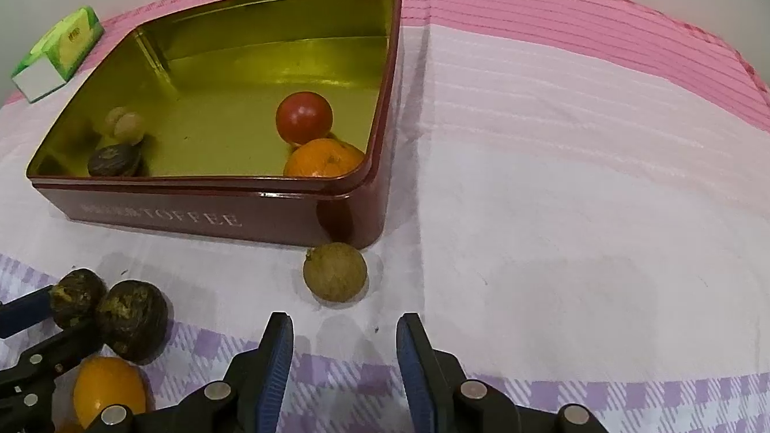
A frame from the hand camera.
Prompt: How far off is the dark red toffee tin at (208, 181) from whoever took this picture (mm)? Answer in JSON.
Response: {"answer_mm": 132}

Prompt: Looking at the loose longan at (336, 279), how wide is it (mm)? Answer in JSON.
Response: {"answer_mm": 26}

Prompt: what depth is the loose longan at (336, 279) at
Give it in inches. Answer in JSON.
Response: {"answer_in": 5.4}

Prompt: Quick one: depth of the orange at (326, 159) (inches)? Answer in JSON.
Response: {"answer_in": 5.7}

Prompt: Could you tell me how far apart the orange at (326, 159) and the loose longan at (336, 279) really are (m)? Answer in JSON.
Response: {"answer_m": 0.049}

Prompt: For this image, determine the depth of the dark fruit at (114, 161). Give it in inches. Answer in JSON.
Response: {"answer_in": 7.6}

